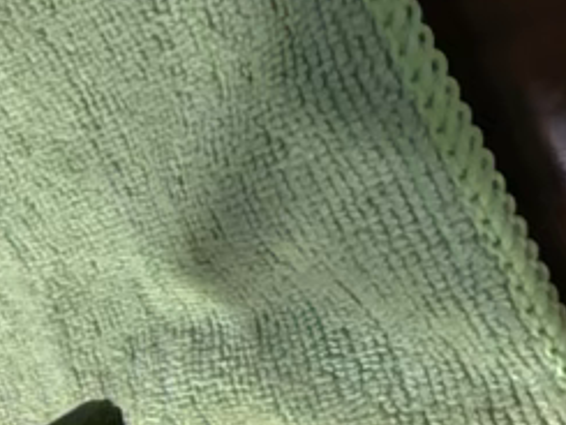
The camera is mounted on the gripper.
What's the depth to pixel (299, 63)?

approx. 8.8 centimeters

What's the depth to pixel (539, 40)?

approx. 7.6 centimeters

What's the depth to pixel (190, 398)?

approx. 12.6 centimeters

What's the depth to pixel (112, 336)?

approx. 13.2 centimeters

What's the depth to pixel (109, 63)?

approx. 10.7 centimeters

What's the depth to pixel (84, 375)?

approx. 14.2 centimeters

